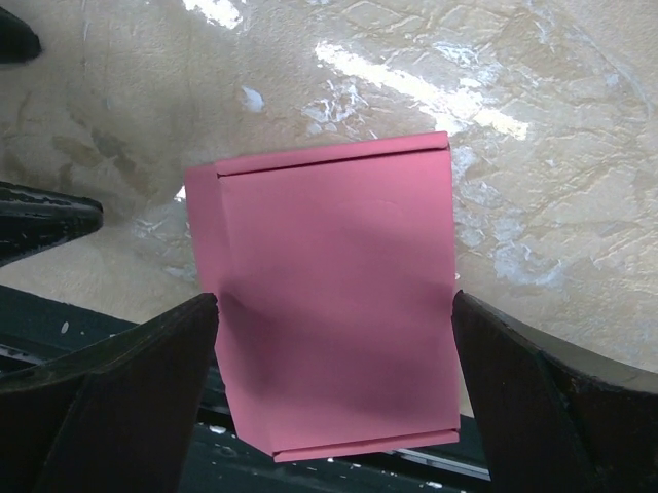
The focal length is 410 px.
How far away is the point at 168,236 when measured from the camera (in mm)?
170

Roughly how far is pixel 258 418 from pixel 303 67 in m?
0.142

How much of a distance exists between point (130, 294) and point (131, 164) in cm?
5.6

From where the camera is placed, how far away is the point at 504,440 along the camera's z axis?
0.103 m

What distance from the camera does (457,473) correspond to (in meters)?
0.209

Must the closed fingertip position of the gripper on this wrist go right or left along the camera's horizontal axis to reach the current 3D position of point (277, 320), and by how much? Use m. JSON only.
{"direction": "left", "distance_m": 0.021}

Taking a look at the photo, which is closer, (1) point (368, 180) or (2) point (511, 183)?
(1) point (368, 180)

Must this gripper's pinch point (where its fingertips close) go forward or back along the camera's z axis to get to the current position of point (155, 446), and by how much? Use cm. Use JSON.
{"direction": "back", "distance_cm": 5.1}

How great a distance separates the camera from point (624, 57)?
0.511 feet

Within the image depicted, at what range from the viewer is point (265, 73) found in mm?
154

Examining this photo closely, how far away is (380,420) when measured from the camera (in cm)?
16.7

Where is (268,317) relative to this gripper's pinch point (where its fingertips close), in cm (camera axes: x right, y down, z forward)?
(-2.4, 0.7, 0.3)

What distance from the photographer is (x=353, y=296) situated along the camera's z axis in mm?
152

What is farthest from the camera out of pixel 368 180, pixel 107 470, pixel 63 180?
pixel 63 180

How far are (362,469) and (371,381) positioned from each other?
0.071 metres

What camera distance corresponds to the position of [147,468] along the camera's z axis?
3.72 inches

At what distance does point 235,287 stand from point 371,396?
0.230ft

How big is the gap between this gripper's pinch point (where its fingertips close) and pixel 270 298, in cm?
2.3

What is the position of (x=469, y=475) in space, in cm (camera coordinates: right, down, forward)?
(6.9, 11.6, 20.9)

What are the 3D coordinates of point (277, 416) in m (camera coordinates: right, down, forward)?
(-0.025, 0.067, 0.165)

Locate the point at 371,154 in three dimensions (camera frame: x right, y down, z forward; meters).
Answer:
(0.012, -0.034, 0.139)

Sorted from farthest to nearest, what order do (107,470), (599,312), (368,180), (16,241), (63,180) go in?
(599,312)
(63,180)
(368,180)
(16,241)
(107,470)

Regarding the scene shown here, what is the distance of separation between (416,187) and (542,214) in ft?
0.221

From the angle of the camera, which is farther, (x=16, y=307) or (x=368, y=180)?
(x=16, y=307)

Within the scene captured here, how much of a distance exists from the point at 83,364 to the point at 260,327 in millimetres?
76

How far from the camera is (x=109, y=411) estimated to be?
79 millimetres

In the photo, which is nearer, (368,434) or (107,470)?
(107,470)
